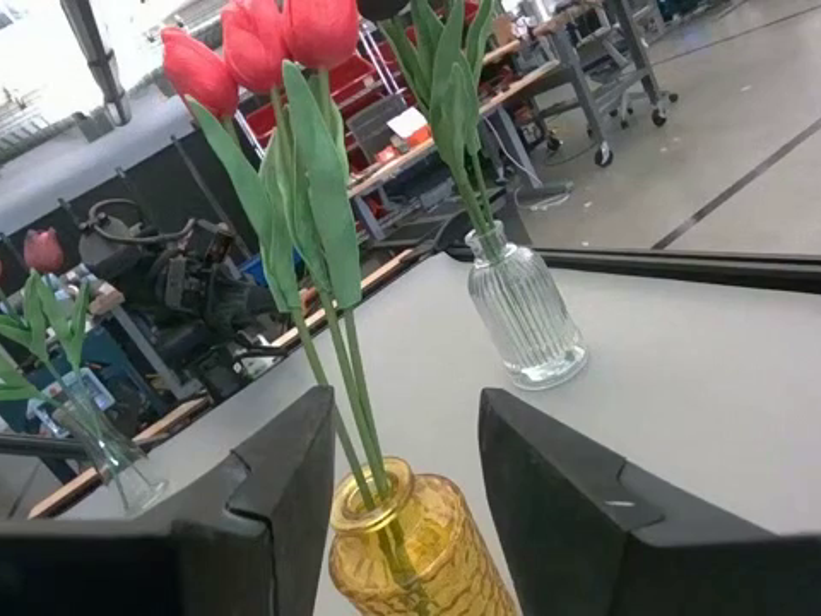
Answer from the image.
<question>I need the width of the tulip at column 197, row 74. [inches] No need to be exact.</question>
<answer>Approximately 1in</answer>
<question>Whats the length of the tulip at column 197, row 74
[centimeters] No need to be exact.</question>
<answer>Approximately 4cm</answer>
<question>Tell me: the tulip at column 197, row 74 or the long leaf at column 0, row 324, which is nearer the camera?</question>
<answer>The tulip</answer>
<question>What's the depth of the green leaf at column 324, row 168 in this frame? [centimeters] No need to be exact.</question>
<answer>Approximately 23cm</answer>
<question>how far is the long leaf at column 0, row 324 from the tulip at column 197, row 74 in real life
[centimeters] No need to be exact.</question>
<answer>Approximately 36cm</answer>
